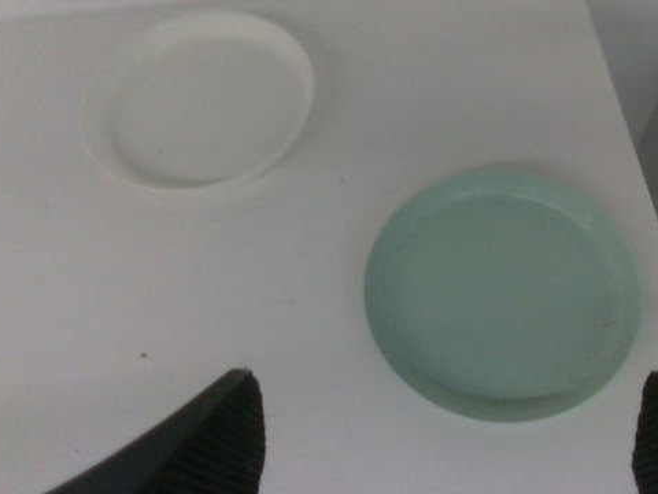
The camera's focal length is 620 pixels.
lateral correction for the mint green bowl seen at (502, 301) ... Right
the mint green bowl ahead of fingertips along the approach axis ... 28.6 cm
